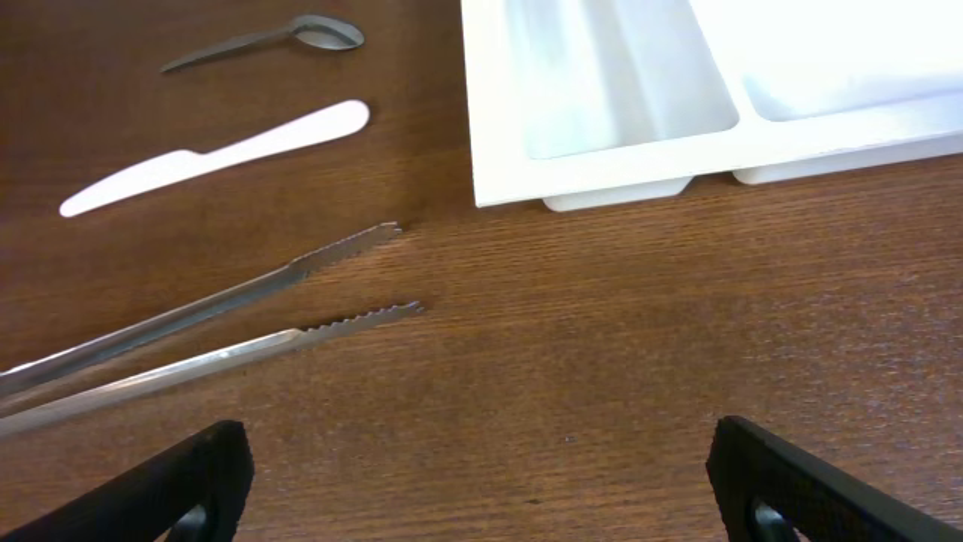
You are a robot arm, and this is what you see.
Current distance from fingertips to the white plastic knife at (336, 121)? Roughly 210mm
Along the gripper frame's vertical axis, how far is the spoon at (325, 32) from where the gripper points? Up by 73mm
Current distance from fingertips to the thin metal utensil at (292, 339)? Roughly 133mm
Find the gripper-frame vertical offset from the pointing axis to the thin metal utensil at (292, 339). Down by 42mm
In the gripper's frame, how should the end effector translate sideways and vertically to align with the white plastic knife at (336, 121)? Left by 77mm, up by 31mm
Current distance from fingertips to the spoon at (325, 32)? Roughly 278mm
